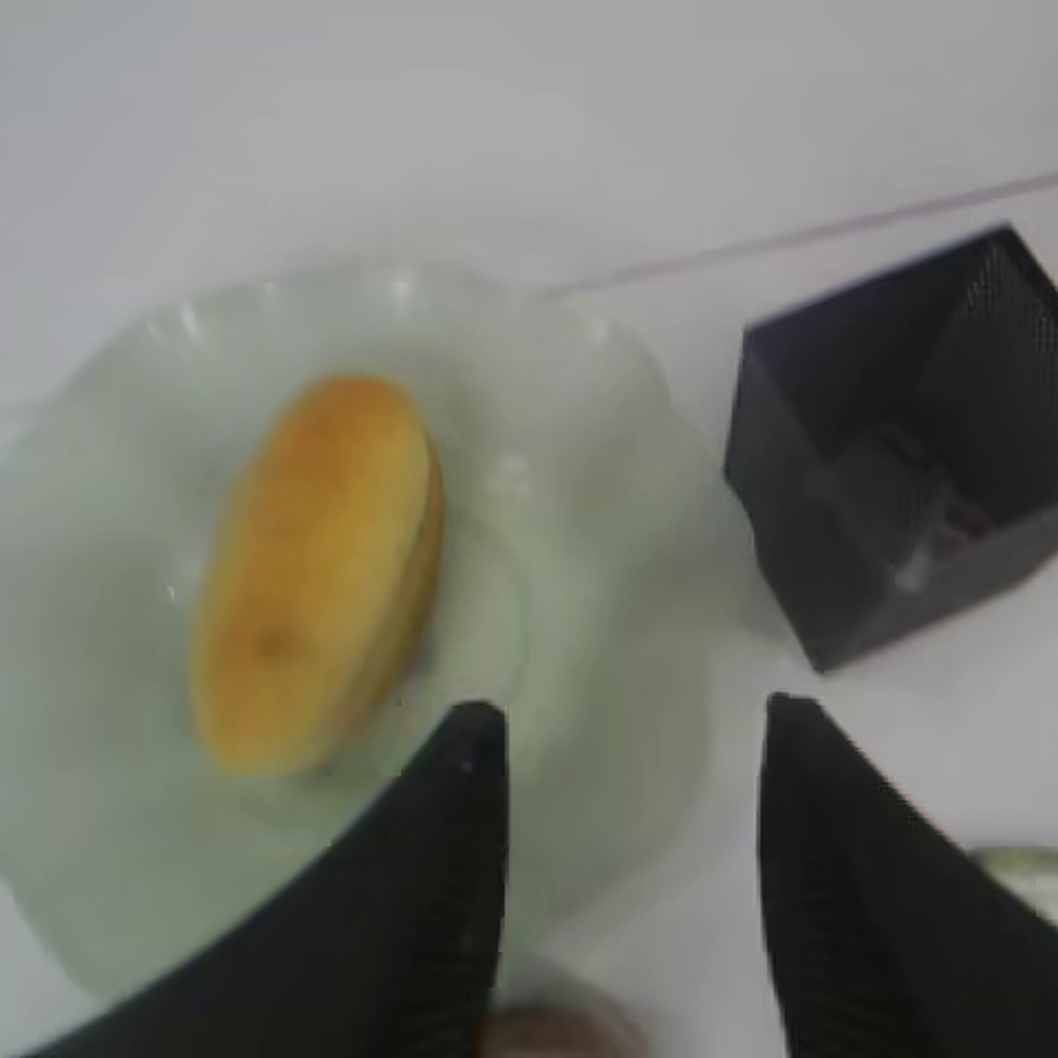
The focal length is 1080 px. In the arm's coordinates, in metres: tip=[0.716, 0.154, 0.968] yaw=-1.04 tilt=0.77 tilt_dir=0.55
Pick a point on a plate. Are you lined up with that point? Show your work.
Plate: pixel (596, 571)
Going straight down, the gripper lands at: (632, 881)
Gap right in the image ≈ -0.012 m
Gap up in the image ≈ 0.090 m
Image right, in the arm's axes = (cos(yaw), sin(yaw)) = (cos(-1.04), sin(-1.04)) = (0.506, -0.862)
Image up, in the arm's axes = (-sin(yaw), cos(yaw)) = (0.862, 0.506)
Move = gap right × image right + gap up × image up = -0.012 × (0.506, -0.862) + 0.090 × (0.862, 0.506) = (0.072, 0.056) m
Target = tip + move = (0.716, 0.154) + (0.072, 0.056) = (0.788, 0.210) m
Length of the move = √(0.072² + 0.056²) = 0.091 m
Lined up (within 0.02 m)? 0.091 ≥ 0.02, so no
